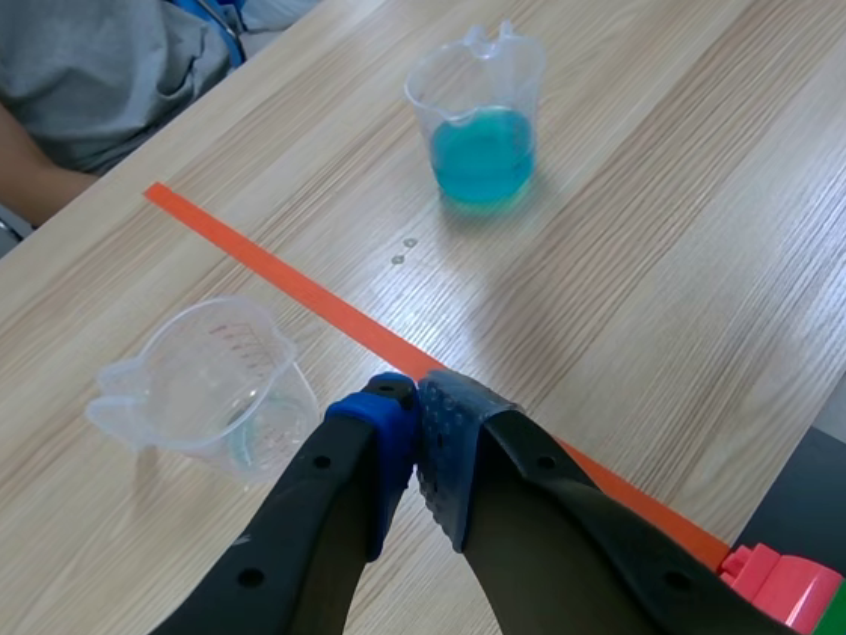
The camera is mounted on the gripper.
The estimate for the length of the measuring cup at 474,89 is 11.5cm.
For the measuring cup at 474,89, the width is 7.8cm.
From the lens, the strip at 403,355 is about 40.0cm away.
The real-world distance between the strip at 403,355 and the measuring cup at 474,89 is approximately 21.7cm.
